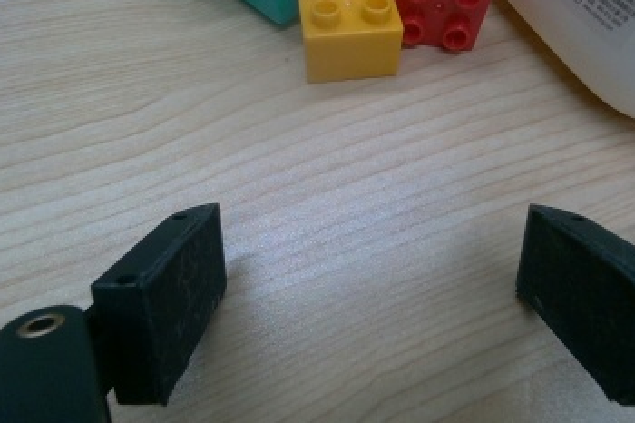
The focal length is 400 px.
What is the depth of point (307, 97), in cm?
13.4
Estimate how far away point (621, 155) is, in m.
0.123
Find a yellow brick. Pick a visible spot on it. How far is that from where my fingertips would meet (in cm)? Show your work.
Where the fingertips would meet: at (367, 231), depth: about 11.4 cm
Yellow brick: at (349, 15), depth: about 12.5 cm
Forward = object depth - fingertip depth = 12.5 - 11.4 = 1.1 cm
Right of the fingertips: about -0.5 cm
Down from the fingertips: about -6.8 cm
Total distance = sqrt(forward^2 + right^2 + down^2) = sqrt(1.1^2 + (-0.5)^2 + (-6.8)^2) = 6.9 cm
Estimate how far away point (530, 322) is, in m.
0.098
